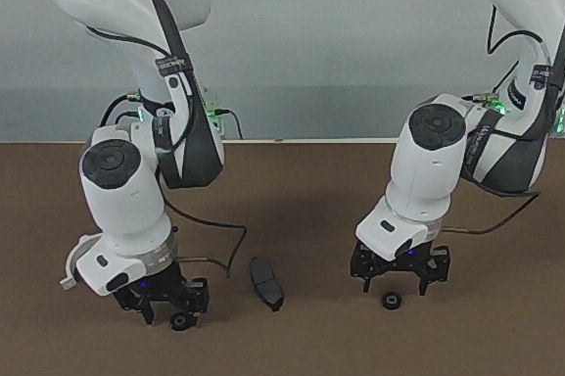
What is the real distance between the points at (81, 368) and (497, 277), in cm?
70.2
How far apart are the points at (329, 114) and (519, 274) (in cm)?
113.8
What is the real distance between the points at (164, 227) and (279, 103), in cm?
123.9
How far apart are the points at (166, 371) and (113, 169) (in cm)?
36.6
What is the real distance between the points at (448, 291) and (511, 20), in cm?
44.9
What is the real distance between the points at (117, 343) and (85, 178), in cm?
35.2
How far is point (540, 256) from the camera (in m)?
1.08
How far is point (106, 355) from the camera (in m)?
0.95
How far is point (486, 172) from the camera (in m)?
0.79
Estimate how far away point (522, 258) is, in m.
1.08
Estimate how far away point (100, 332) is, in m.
0.98
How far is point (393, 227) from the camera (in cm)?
79.5
